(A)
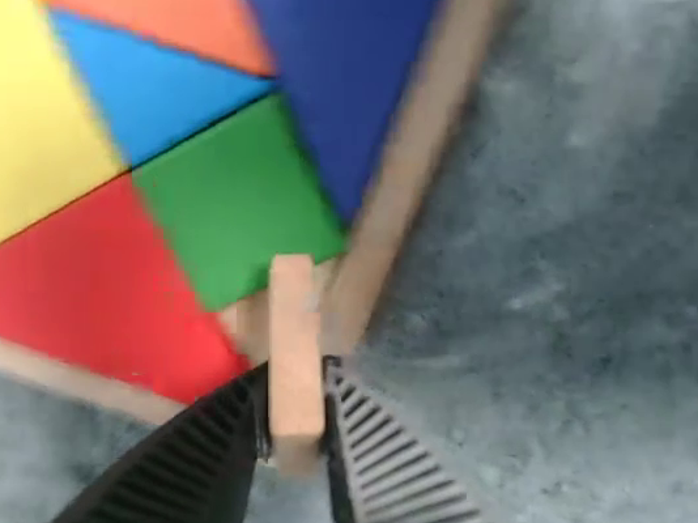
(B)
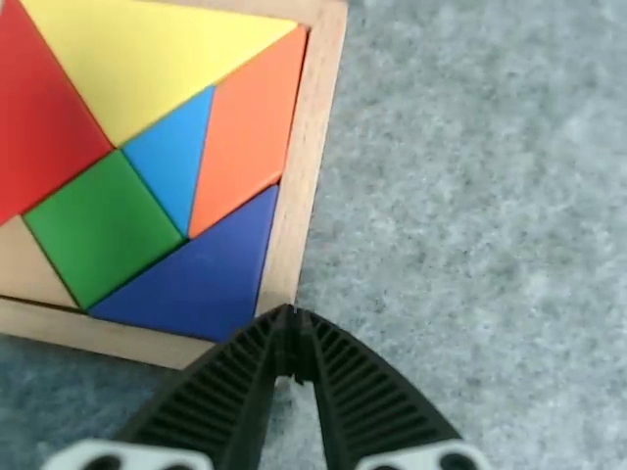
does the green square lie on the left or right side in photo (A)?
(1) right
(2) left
(2)
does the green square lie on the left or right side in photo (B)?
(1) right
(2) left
(2)
